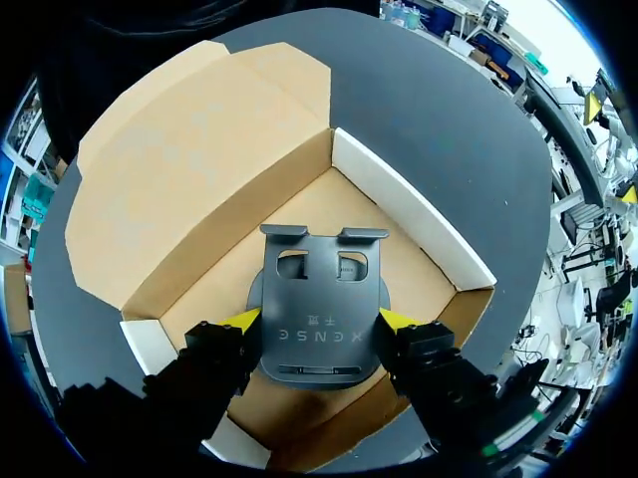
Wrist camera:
the open cardboard box @ [404, 205] vs the dark desk @ [439, 109] nearer: The open cardboard box.
the surface at [273, 293] to the brown lid @ [178, 170] straight line: 9 cm.
lens-to-black metal phone stand @ [320, 289] distance: 9 cm.
the brown lid @ [178, 170] z distance from camera: 10 cm.
